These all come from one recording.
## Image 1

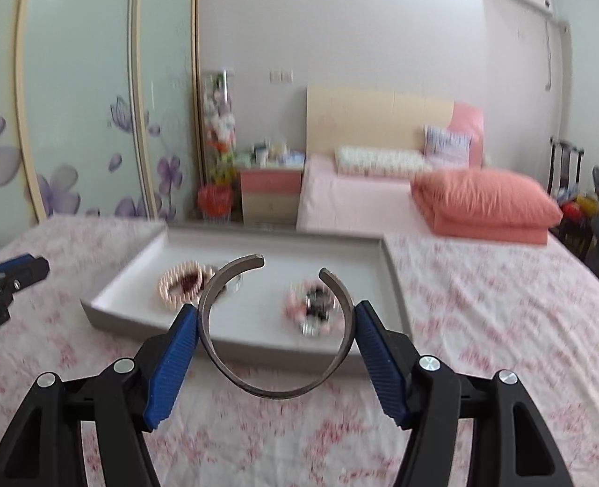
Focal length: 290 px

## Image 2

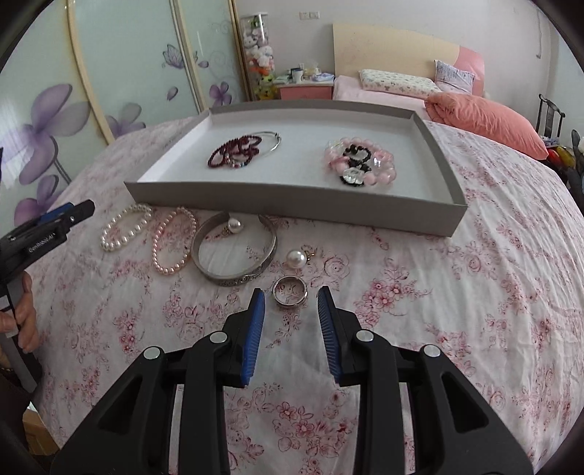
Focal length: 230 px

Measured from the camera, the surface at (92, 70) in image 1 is 0.89 m away.
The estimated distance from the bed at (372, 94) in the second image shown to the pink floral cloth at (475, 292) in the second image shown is 1.61 m.
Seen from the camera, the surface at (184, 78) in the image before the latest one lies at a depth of 1.78 m.
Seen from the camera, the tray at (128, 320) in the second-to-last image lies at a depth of 0.23 m.
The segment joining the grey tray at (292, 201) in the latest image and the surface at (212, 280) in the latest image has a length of 0.08 m.
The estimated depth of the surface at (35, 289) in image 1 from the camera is 0.28 m.
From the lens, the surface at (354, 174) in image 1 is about 1.75 m away.
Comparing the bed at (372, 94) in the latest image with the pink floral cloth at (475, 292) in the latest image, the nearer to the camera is the pink floral cloth.
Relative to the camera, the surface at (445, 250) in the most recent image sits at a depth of 0.14 m.
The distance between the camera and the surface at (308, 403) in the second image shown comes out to 0.09 m.
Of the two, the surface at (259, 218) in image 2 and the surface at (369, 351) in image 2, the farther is the surface at (259, 218) in image 2.
